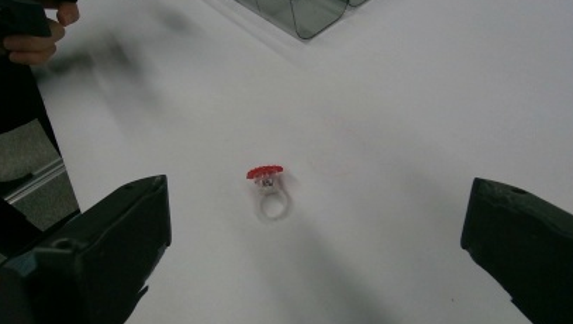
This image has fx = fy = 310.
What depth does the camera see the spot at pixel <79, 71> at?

approx. 328 millimetres

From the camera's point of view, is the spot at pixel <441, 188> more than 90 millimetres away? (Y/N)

Y

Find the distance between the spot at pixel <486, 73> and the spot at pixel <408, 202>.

approx. 116 millimetres

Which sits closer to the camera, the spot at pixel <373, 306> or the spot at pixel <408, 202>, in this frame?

the spot at pixel <373, 306>

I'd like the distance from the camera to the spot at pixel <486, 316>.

approx. 143 millimetres

